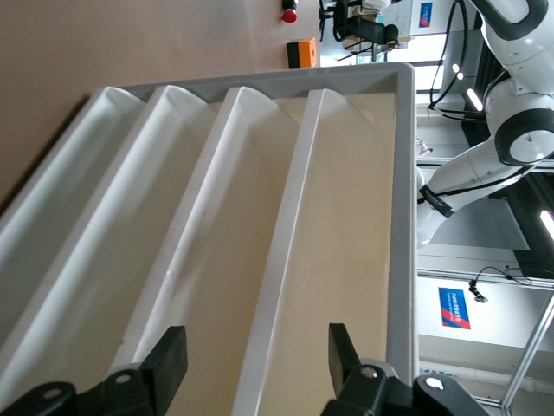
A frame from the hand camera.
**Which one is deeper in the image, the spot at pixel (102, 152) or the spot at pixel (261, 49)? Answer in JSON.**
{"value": "spot at pixel (261, 49)"}

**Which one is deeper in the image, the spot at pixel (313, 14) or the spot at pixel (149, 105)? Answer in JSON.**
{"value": "spot at pixel (313, 14)"}

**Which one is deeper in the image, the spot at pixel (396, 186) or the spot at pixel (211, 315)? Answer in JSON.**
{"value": "spot at pixel (211, 315)"}

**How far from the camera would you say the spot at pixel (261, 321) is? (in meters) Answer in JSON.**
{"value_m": 0.164}

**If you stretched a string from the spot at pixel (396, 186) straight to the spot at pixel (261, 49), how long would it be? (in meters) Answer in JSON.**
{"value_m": 0.649}

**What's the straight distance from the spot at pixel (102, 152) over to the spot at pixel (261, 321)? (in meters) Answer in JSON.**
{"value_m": 0.231}

